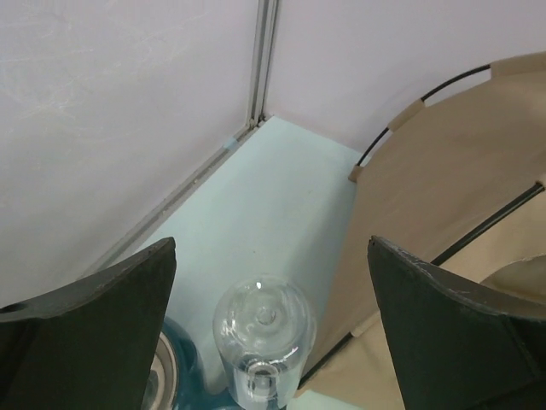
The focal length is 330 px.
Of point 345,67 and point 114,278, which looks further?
point 345,67

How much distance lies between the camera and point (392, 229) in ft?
1.22

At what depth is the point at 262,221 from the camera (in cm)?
53.2

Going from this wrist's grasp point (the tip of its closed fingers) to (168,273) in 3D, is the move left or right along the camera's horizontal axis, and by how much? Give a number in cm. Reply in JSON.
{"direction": "left", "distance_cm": 4.4}

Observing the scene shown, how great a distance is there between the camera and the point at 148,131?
0.47 metres

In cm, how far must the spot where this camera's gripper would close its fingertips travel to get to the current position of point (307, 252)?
36.3

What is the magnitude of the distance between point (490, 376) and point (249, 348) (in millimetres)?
169

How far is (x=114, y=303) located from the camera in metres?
0.09

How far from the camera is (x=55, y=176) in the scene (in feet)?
1.20

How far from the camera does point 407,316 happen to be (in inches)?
4.25

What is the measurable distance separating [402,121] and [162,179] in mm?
390

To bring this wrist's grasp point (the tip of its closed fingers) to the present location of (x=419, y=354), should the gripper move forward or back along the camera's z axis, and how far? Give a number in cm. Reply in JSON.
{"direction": "back", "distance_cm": 5.0}

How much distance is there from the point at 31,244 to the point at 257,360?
31.7 centimetres

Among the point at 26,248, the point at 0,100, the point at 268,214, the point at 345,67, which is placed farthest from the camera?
the point at 345,67

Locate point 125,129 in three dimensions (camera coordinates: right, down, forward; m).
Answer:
(-0.195, -0.102, 0.431)

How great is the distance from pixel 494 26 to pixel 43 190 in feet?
2.07

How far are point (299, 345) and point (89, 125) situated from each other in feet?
1.09

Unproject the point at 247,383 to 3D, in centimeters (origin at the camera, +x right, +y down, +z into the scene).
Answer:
(-2.0, 12.3, 23.3)

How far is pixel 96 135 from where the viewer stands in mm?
393

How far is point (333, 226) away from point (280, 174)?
0.14m

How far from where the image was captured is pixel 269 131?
0.69 metres

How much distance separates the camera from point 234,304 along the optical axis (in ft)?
0.73

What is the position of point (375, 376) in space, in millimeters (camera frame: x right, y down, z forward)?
(95, 160, 315)

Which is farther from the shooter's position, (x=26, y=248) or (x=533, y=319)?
(x=26, y=248)

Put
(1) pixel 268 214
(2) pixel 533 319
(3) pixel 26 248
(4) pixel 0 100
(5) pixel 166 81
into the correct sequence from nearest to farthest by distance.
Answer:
1. (2) pixel 533 319
2. (4) pixel 0 100
3. (3) pixel 26 248
4. (5) pixel 166 81
5. (1) pixel 268 214

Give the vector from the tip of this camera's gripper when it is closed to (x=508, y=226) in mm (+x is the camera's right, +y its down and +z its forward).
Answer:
(163, -4, 79)

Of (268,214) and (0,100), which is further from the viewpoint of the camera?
(268,214)
